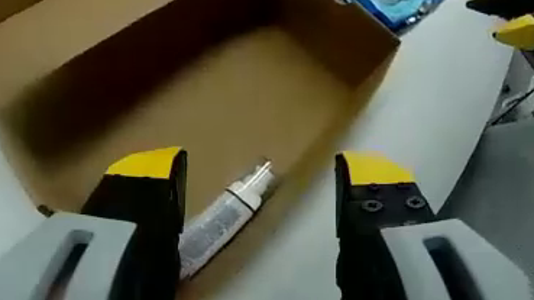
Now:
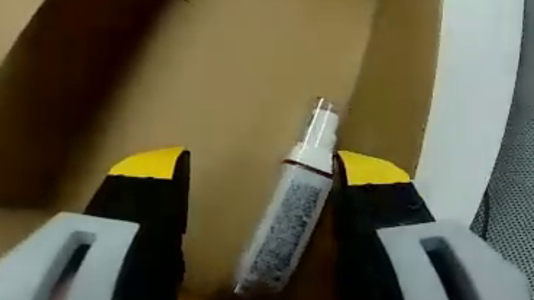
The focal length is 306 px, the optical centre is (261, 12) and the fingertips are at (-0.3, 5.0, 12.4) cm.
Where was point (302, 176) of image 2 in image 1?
[233, 202]
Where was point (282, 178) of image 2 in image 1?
[220, 200]
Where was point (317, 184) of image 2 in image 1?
[241, 212]
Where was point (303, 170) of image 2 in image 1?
[237, 199]
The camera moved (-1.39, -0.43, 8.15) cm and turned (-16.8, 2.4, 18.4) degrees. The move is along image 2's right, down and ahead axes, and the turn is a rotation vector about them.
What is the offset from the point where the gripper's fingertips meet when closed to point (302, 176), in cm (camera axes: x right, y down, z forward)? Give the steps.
Same point in image 1: (233, 202)
Lens distortion: too large to triangulate
Estimated depth: about 13.6 cm
Right of the camera: about 2.0 cm
Down from the camera: about 8.1 cm
Offset = (right, down, depth) - fingertips = (2.0, 8.1, 13.6) - (-0.3, 5.0, 12.4) = (2.3, 3.1, 1.2) cm
Between the fingers? no
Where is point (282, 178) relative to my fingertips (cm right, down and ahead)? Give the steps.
Same point in image 1: (220, 200)
Lens distortion: too large to triangulate
Estimated depth: about 13.9 cm
Right of the camera: about 1.1 cm
Down from the camera: about 8.5 cm
Offset = (right, down, depth) - fingertips = (1.1, 8.5, 13.9) - (-0.3, 5.0, 12.4) = (1.4, 3.5, 1.5) cm
Between the fingers? no
